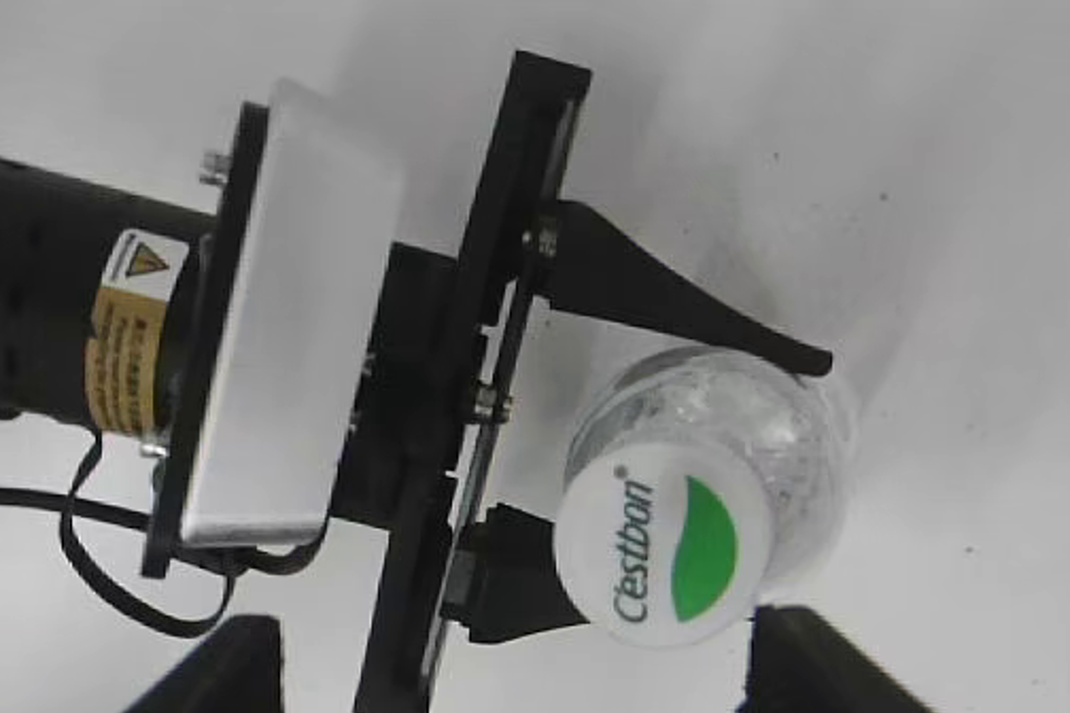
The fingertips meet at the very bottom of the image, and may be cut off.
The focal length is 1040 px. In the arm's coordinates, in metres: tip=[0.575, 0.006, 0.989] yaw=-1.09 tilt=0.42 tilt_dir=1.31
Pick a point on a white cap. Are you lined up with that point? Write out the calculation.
White cap: pixel (665, 529)
Spot straight below the gripper: (581, 613)
Error right in the image ≈ 0.012 m
Error up in the image ≈ 0.013 m
Image right, in the arm's axes = (cos(yaw), sin(yaw)) = (cos(-1.09), sin(-1.09)) = (0.462, -0.887)
Image up, in the arm's axes = (-sin(yaw), cos(yaw)) = (0.887, 0.462)
Move = error right · image right + error up · image up = 0.012 · (0.462, -0.887) + 0.013 · (0.887, 0.462) = (0.017, -0.005) m
New position = tip + move = (0.575, 0.006) + (0.017, -0.005) = (0.592, 0.001) m
Distance to move = √(0.017² + (-0.005)²) = 0.018 m
Lined up (within 0.02 m)? 0.018 < 0.02, so yes
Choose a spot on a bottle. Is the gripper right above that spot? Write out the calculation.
Bottle: pixel (703, 467)
Spot straight below the gripper: (581, 613)
Error right in the image ≈ 0.017 m
Error up in the image ≈ 0.022 m
Image right, in the arm's axes = (cos(yaw), sin(yaw)) = (cos(-1.09), sin(-1.09)) = (0.462, -0.887)
Image up, in the arm's axes = (-sin(yaw), cos(yaw)) = (0.887, 0.462)
Move = error right · image right + error up · image up = 0.017 · (0.462, -0.887) + 0.022 · (0.887, 0.462) = (0.027, -0.005) m
New position = tip + move = (0.575, 0.006) + (0.027, -0.005) = (0.602, 0.001) m
Distance to move = √(0.027² + (-0.005)²) = 0.027 m
Lined up (within 0.02 m)? 0.027 ≥ 0.02, so no
